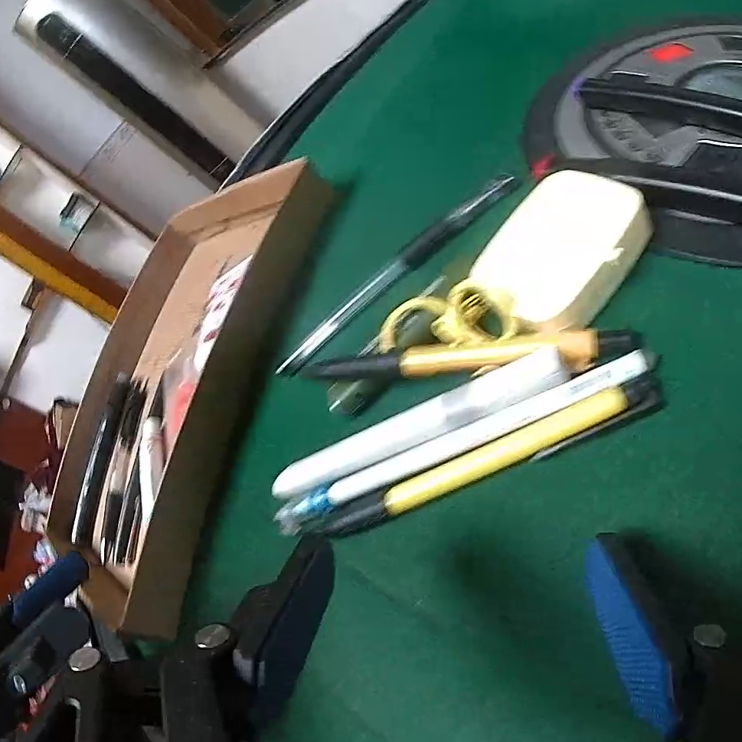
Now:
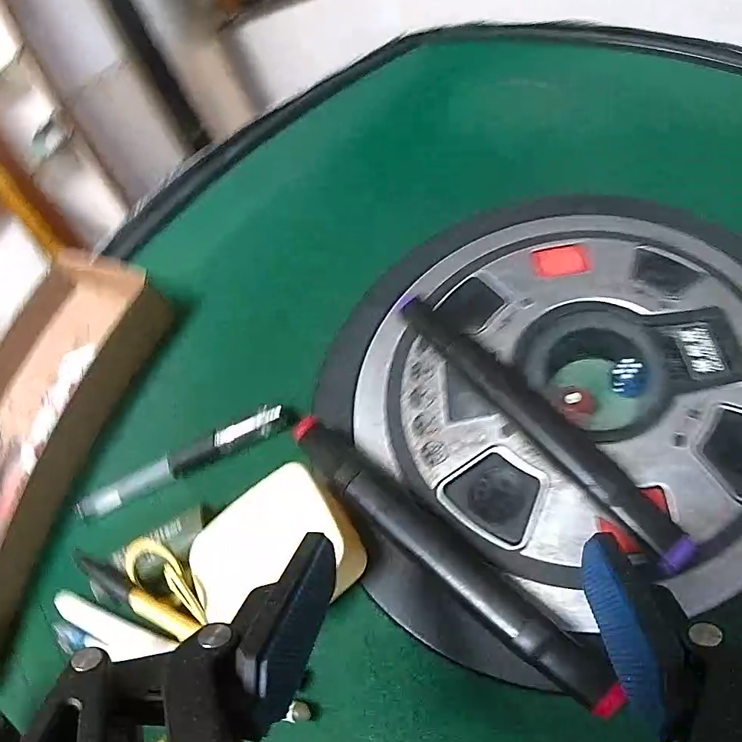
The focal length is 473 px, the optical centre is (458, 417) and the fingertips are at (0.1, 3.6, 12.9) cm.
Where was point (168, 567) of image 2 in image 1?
[436, 320]
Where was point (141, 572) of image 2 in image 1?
[403, 341]
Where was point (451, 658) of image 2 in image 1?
out of view
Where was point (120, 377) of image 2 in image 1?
[291, 260]
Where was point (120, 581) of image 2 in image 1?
[381, 356]
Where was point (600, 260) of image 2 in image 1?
[698, 46]
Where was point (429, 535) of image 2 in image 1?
[699, 184]
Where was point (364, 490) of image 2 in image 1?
[632, 176]
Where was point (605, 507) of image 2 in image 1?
out of view
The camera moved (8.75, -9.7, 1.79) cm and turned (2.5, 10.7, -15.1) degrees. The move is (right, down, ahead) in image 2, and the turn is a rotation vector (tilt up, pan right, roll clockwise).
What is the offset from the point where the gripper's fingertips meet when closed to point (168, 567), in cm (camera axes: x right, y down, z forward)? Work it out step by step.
In image 1: (436, 320)
Lens distortion: too large to triangulate
Depth ≈ 15.6 cm
Right of the camera ≈ -11.6 cm
Down from the camera ≈ 6.0 cm
Offset = (right, down, depth) - fingertips = (-11.6, 6.0, 15.6) - (0.1, 3.6, 12.9) = (-11.7, 2.4, 2.7) cm
Is that point where the fingertips would close? no
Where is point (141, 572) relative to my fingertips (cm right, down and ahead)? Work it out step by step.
In image 1: (403, 341)
Lens distortion: too large to triangulate
Depth ≈ 15.7 cm
Right of the camera ≈ -13.2 cm
Down from the camera ≈ 6.5 cm
Offset = (right, down, depth) - fingertips = (-13.2, 6.5, 15.7) - (0.1, 3.6, 12.9) = (-13.3, 2.9, 2.8) cm
Is that point where the fingertips would close? no
